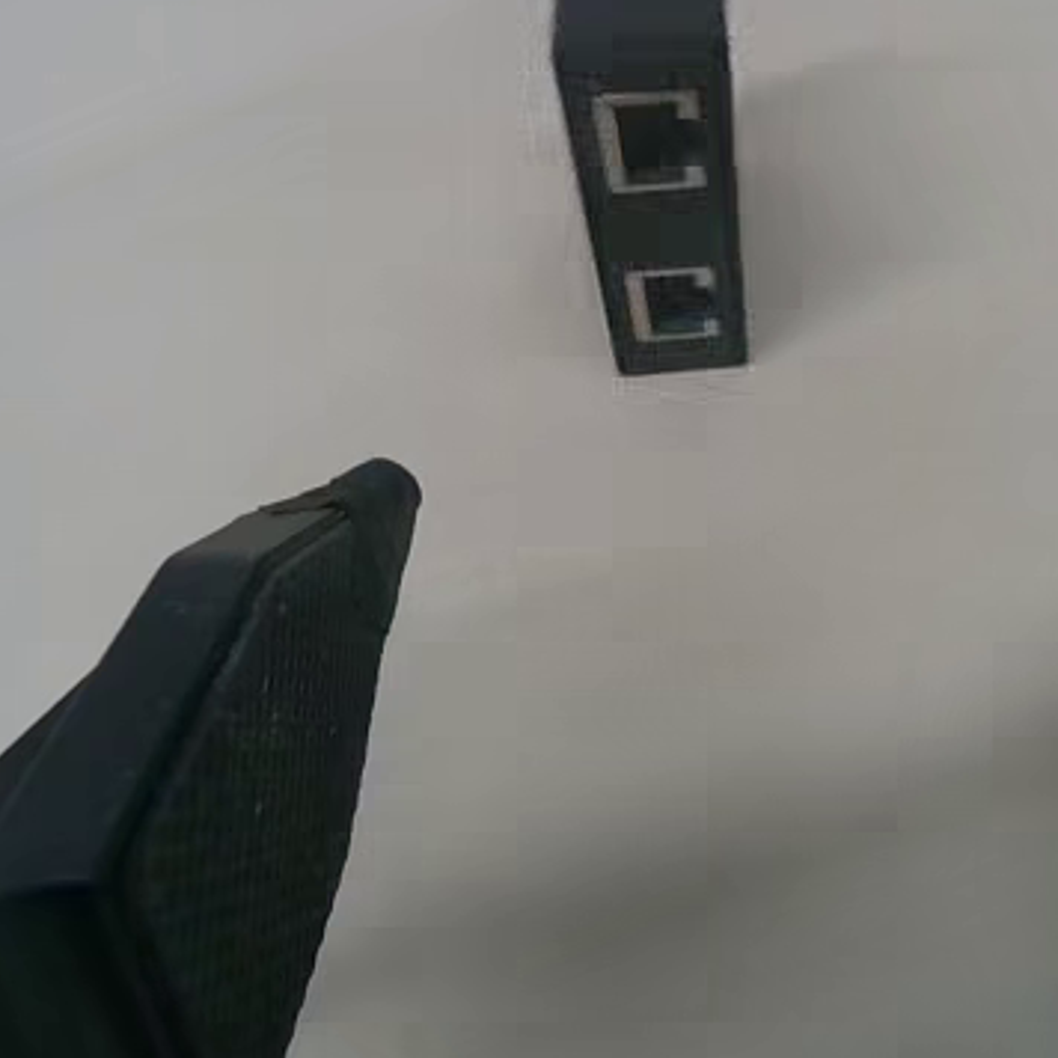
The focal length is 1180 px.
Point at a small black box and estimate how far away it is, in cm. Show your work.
Location: (643, 78)
Edges: (563, 103), (729, 92)
Span in the image = √((729 - 563)² + (103 - 92)²) = 166 px
Real span ≈ 1.7 cm
Distance from the camera = focal length · real span / span in the image = 1180 · 1.7 / 166 = 12.1 cm
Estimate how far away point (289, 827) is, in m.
0.07
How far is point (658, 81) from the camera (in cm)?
12.1
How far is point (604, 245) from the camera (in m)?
0.14
